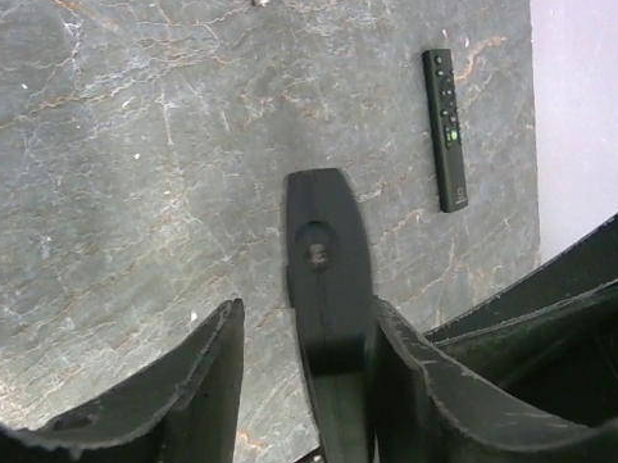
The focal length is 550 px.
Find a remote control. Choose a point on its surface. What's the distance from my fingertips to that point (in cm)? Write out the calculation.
Where the fingertips would meet: at (305, 317), depth ≈ 14.9 cm
Remote control: at (435, 57), depth ≈ 50.3 cm
Ahead = object depth - fingertip depth = 50.3 - 14.9 = 35.4 cm
Right of the fingertips ≈ 11.3 cm
Down from the fingertips ≈ -19.0 cm
Straight-line distance = √(ahead² + right² + down²) = √(35.4² + 11.3² + (-19.0)²) = 41.7 cm
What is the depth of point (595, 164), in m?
0.73
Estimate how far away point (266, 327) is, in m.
0.37
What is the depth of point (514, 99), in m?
0.67
